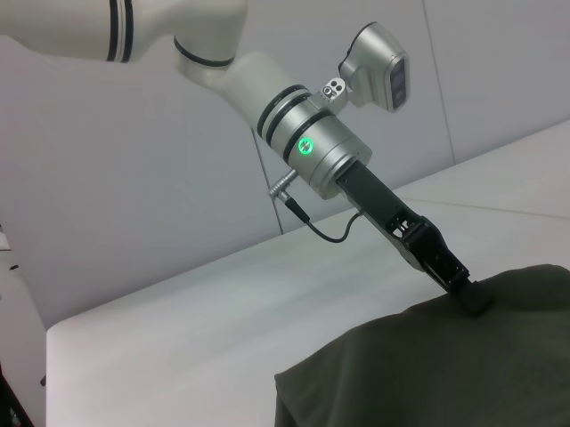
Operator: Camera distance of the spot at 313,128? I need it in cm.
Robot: 50.2
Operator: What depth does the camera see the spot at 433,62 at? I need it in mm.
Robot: 1031
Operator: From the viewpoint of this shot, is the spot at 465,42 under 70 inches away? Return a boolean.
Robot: true
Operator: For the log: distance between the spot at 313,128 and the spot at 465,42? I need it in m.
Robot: 0.686
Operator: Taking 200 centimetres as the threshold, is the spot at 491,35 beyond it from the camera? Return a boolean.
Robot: false
